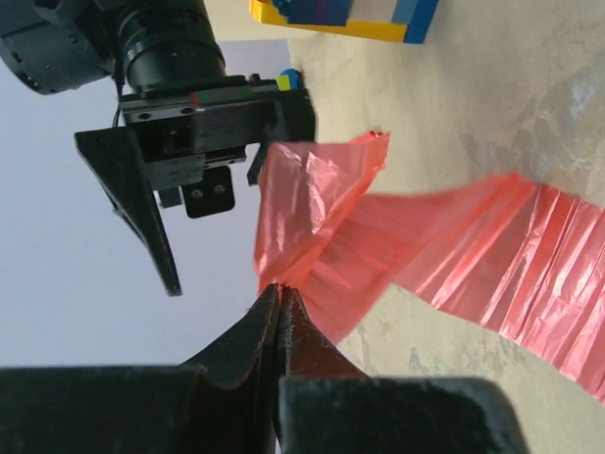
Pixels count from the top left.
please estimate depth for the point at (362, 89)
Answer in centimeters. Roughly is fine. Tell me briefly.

From where the picture was taken, the point at (362, 89) is about 45 cm away.

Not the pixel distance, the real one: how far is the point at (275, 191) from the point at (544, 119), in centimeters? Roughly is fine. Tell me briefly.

The real-world distance between the point at (275, 191) and the point at (544, 119) is approximately 19 cm.

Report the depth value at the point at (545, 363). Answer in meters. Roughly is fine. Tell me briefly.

From the lens, the point at (545, 363) is about 0.27 m away.

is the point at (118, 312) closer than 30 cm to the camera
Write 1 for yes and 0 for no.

0

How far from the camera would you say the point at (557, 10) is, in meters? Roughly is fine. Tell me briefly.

Along the camera's viewing axis, the point at (557, 10) is 0.23 m out.

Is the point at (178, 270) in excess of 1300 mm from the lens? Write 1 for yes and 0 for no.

0

